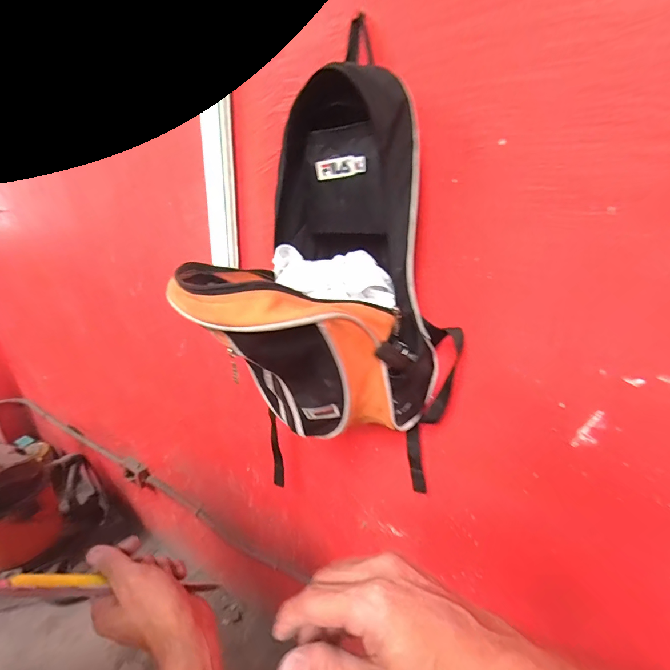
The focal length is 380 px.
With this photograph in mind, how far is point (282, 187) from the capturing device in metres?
0.525

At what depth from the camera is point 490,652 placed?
0.216m

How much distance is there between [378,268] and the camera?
1.737 ft

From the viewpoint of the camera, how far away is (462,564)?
0.714 m

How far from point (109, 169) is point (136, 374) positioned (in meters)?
0.635

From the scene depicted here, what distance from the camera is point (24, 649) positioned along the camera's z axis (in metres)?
1.246

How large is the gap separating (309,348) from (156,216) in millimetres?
702

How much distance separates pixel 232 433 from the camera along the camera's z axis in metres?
1.028

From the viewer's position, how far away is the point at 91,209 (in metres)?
1.047

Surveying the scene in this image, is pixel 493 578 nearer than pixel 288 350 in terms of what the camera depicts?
No

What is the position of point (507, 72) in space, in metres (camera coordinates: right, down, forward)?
(0.197, -0.300, 0.433)

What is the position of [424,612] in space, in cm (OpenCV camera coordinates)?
(5.2, 16.2, 22.0)

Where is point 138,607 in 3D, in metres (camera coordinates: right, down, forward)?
(-0.166, 0.230, 0.317)

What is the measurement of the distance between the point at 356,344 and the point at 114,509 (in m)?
1.975

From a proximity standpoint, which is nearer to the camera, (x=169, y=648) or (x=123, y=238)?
(x=169, y=648)

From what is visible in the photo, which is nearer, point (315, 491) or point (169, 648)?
point (169, 648)

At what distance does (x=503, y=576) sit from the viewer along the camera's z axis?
0.666m

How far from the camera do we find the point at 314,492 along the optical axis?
2.975 ft

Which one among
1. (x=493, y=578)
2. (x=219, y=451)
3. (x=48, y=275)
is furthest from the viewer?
(x=48, y=275)

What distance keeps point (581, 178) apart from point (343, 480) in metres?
0.693

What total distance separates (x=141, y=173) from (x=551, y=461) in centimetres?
99.1

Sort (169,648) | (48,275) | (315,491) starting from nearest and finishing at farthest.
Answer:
(169,648), (315,491), (48,275)

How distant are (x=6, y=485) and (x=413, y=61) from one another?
6.193ft
